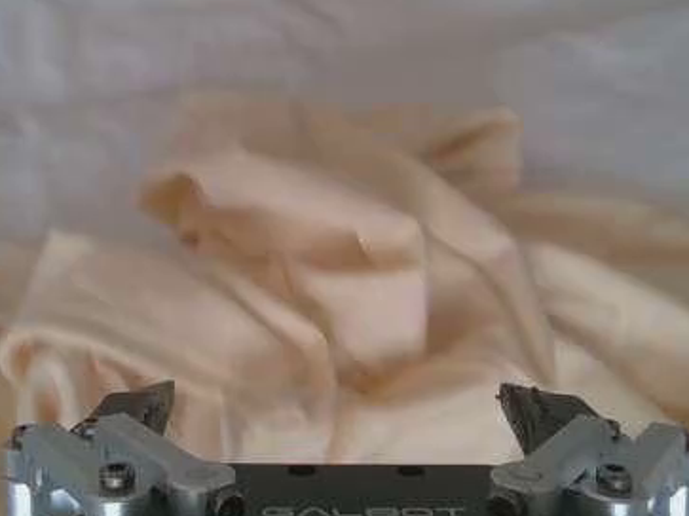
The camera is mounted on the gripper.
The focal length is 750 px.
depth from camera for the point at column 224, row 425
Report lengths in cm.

26.0

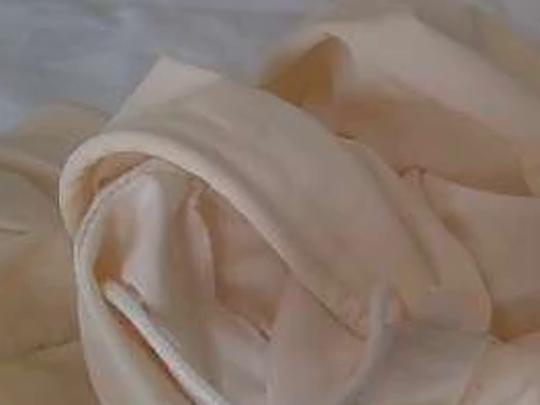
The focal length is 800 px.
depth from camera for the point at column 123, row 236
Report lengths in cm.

22.5

